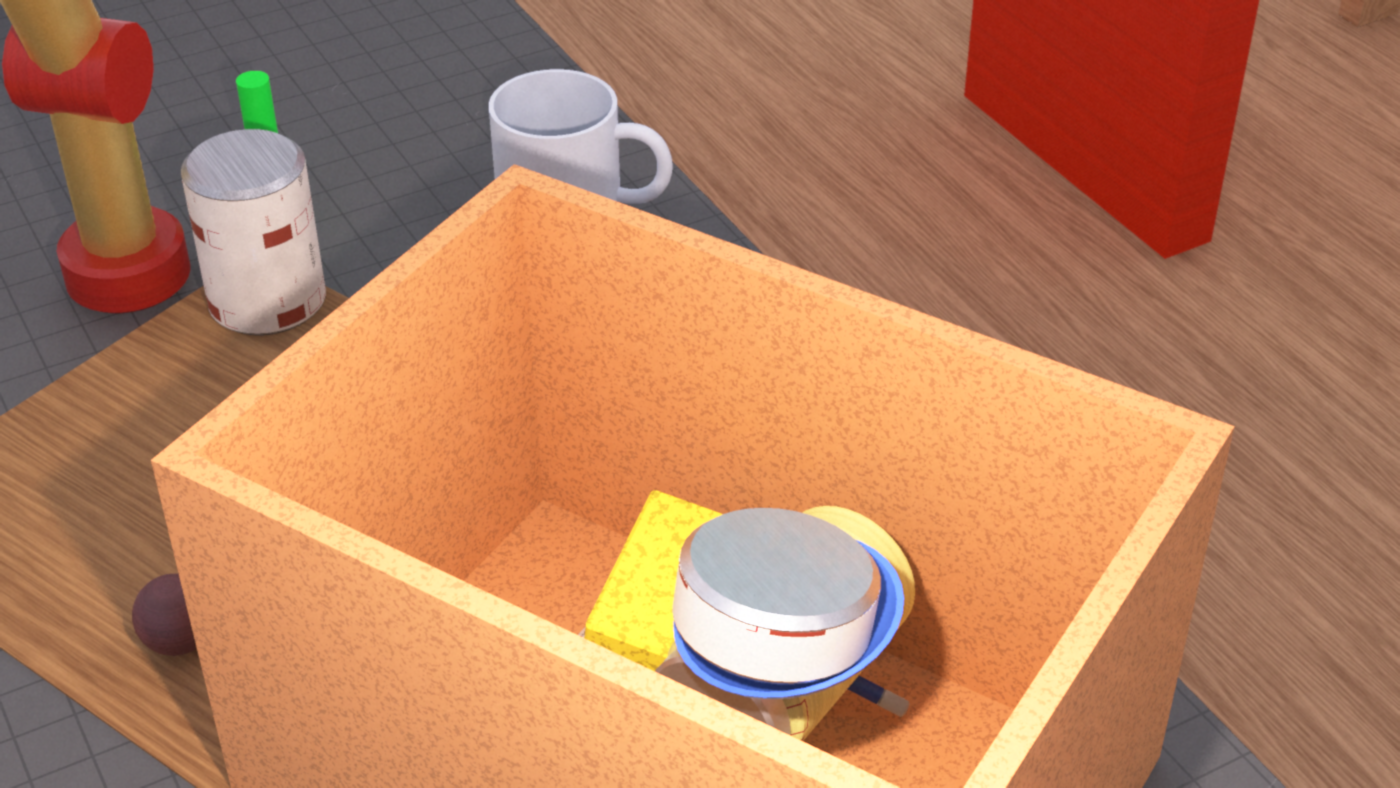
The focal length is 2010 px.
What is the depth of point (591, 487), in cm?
111.2
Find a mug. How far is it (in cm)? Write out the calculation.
Position in the image: (565, 114)
Endpoints: (489, 115), (668, 150)
Apparent size = sqrt((668 - 489)**2 + (150 - 115)**2) = 182 px
Real size ~ 12.1 cm
Distance from the camera = focal length * real size / apparent size = 2010 * 12.1 / 182 = 133.6 cm
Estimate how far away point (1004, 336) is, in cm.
234.7
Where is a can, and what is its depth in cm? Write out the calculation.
Position in the image: (775, 596)
Endpoints: (676, 582), (875, 610)
Apparent size = sqrt((875 - 676)**2 + (610 - 582)**2) = 201 px
Real size ~ 8.2 cm
Distance from the camera = focal length * real size / apparent size = 2010 * 8.2 / 201 = 82.0 cm
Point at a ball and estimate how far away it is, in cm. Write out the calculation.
Position in the image: (163, 617)
Endpoints: (151, 580), (169, 655)
Apparent size = sqrt((169 - 151)**2 + (655 - 580)**2) = 77 px
Real size ~ 4.0 cm
Distance from the camera = focal length * real size / apparent size = 2010 * 4.0 / 77 = 104.4 cm
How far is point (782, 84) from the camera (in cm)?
276.7
